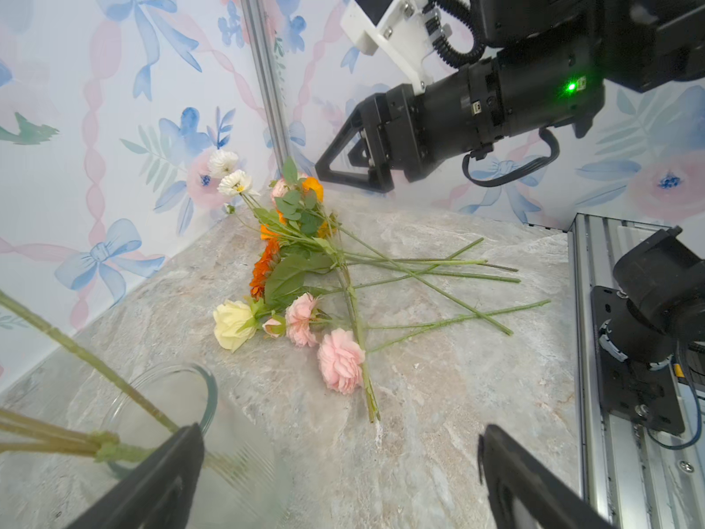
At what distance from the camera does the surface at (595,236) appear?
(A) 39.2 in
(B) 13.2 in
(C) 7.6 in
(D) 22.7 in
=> D
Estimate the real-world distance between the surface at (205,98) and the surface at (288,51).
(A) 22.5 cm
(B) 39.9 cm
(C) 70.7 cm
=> A
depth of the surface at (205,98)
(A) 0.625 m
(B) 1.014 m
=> A
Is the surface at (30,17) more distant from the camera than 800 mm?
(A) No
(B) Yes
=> A
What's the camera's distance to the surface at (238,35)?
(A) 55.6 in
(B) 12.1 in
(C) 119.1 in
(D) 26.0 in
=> D
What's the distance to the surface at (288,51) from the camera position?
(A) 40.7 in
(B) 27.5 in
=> B
